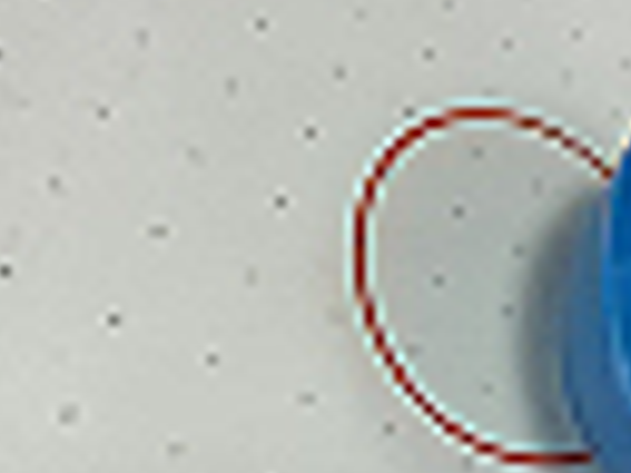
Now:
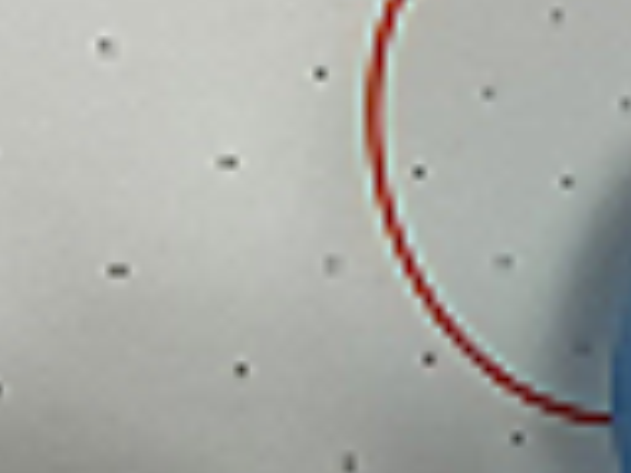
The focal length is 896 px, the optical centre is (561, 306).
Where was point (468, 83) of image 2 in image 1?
[423, 281]
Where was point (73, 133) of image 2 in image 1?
[219, 419]
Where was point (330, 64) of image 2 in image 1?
[338, 309]
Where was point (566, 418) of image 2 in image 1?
[563, 463]
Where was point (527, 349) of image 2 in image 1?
[521, 432]
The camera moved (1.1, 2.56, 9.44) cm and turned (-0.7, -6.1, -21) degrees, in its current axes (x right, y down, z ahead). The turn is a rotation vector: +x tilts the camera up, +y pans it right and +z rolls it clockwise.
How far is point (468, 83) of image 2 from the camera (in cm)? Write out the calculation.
Same point in image 1: (423, 281)
Lens distortion: small
Without the rotation = (423, 281) rotated by (0.7, 6.1, 21) degrees = (537, 240)
Shift in y = 240 - 83 = 157 px
Pixels from centre = 240 - 306 = -66 px
Depth = (focal length * move down - pixels from centre * move ahead) / shift = (896 * 2.56 - (-66) * 9.44) / 157 = (2293.76 - (-623.04)) / 157 = 2916.8 / 157 = 18.6 cm
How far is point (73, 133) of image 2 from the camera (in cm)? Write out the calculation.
Same point in image 1: (219, 419)
Lens distortion: small
Without the rotation = (219, 419) rotated by (0.7, 6.1, 21) degrees = (308, 296)
Shift in x = 308 - 73 = 235 px
Pixels from centre = 308 - 561 = -253 px
Depth = (focal length * move right - pixels from centre * move ahead) / shift = (896 * 1.1 - (-253) * 9.44) / 235 = (985.6 - (-2388.32)) / 235 = 3373.92 / 235 = 14.4 cm
